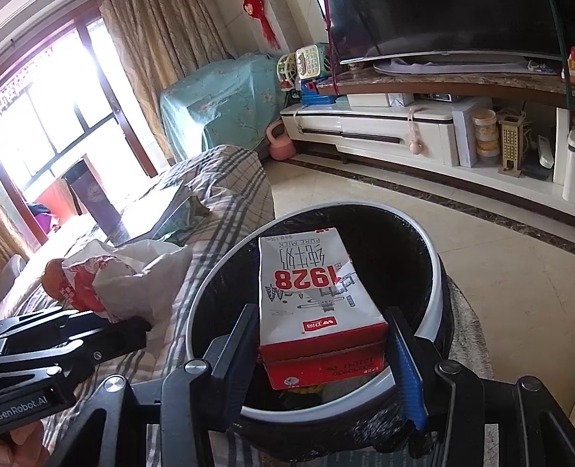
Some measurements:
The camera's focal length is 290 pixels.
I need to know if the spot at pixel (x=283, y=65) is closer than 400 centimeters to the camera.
yes

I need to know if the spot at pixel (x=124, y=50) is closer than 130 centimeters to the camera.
no

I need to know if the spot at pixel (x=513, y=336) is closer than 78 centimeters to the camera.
yes

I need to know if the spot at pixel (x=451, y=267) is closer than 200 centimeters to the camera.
yes

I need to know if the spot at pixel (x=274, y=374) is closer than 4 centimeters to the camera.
no

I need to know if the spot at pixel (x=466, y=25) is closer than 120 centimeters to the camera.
yes

